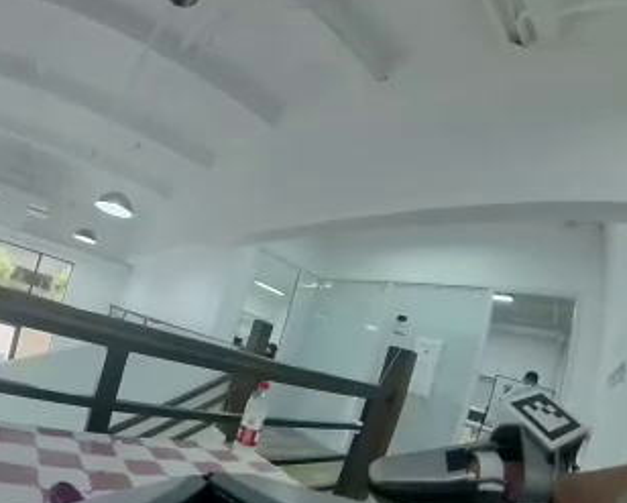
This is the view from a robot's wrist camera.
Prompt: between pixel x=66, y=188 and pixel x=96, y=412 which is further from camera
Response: pixel x=66, y=188

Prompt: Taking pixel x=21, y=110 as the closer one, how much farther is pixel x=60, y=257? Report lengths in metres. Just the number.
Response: 1.29

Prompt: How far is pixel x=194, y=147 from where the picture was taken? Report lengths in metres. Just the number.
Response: 4.54

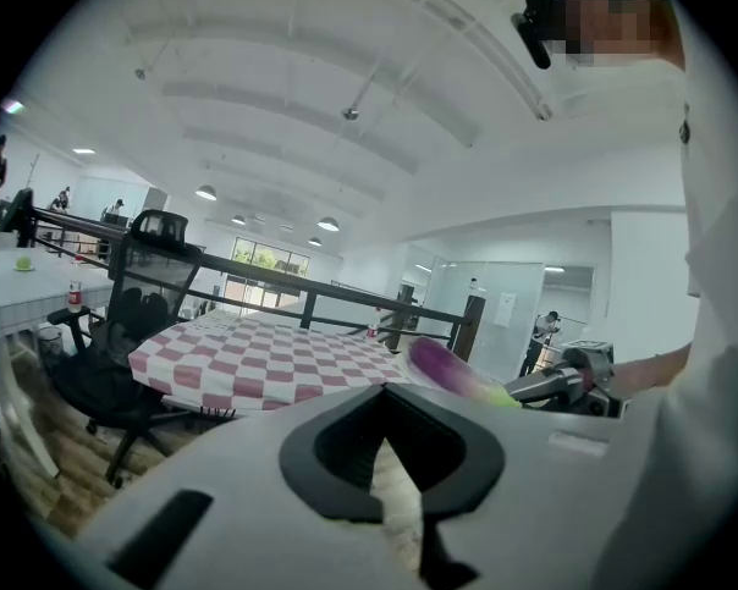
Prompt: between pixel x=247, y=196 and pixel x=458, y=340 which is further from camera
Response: pixel x=247, y=196

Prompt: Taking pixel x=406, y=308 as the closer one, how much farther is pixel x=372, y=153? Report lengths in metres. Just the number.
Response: 1.88

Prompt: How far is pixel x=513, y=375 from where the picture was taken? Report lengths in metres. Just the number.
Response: 2.82

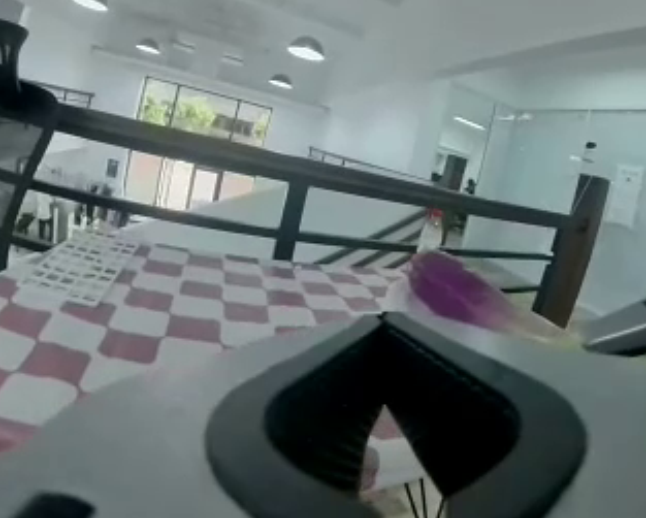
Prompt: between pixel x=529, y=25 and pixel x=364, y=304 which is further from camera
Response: pixel x=529, y=25

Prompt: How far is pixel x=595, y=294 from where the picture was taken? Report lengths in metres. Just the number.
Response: 3.00

